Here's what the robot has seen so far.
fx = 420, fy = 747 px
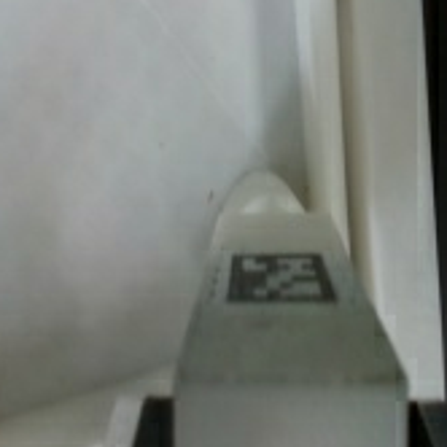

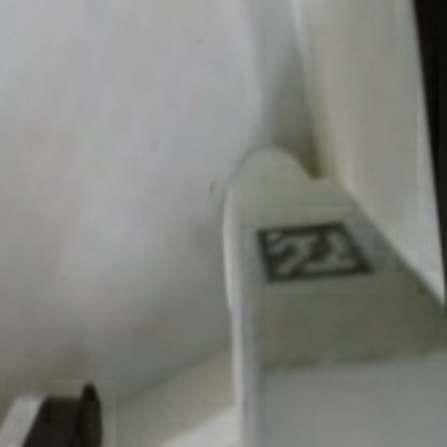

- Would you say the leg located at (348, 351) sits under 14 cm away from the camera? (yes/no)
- Yes
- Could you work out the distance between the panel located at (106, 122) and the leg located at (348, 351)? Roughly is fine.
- 10 cm
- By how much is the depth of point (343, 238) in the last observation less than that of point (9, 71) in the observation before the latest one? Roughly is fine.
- 6 cm
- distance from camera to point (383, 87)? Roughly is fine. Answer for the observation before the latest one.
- 13 cm
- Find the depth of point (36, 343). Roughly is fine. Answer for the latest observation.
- 15 cm
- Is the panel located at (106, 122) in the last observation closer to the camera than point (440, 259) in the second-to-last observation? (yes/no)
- Yes
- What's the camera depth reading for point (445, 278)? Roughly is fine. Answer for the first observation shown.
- 17 cm
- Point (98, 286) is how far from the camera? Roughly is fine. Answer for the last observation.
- 15 cm
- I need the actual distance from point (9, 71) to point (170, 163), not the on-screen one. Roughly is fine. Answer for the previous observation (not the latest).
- 6 cm
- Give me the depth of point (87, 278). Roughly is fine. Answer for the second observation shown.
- 15 cm
